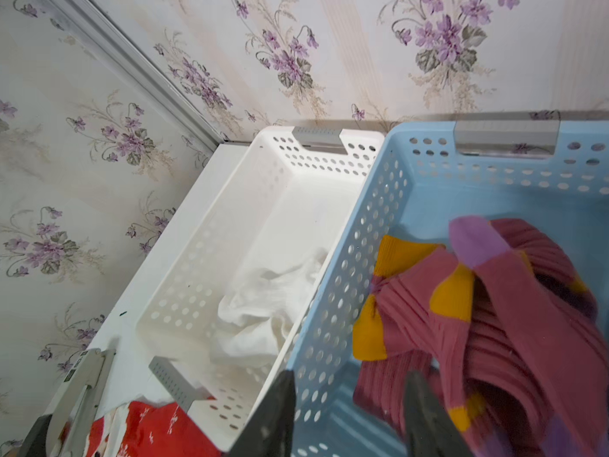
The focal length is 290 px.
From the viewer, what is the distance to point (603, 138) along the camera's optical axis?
0.18 m

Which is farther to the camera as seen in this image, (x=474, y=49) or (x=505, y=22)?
(x=474, y=49)

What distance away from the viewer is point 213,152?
70.1 cm

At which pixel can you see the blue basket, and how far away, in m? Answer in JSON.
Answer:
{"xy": [429, 178], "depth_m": 0.318}

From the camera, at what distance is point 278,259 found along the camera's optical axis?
0.41m

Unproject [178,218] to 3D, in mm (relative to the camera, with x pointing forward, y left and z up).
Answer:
(597, 236, 19)

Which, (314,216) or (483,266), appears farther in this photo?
(314,216)

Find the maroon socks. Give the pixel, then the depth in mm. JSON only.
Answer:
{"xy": [518, 322], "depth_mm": 164}

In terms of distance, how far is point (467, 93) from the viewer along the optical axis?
0.957 feet

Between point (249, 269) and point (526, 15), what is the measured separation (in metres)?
0.40

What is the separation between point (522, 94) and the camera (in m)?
0.26

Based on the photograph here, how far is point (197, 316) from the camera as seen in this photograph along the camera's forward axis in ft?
1.36

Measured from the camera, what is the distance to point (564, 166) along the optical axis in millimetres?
218

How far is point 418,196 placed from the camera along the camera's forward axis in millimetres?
329

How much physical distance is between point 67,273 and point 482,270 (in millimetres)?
665

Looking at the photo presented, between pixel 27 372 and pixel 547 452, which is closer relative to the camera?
pixel 547 452

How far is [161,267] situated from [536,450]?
55.1 cm

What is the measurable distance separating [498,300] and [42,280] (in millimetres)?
678

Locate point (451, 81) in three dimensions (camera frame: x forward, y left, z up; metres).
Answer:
(0.291, -0.160, 0.148)
